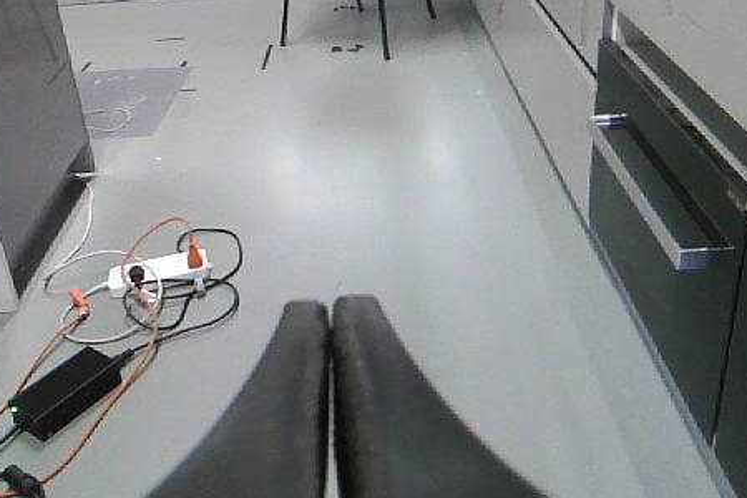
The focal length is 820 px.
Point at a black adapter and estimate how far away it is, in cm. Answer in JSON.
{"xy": [87, 377], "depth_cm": 143.4}
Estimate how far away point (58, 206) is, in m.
2.014
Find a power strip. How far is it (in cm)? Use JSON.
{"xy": [171, 266], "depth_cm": 176.7}
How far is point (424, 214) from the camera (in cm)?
194.7
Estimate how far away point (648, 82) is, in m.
1.250
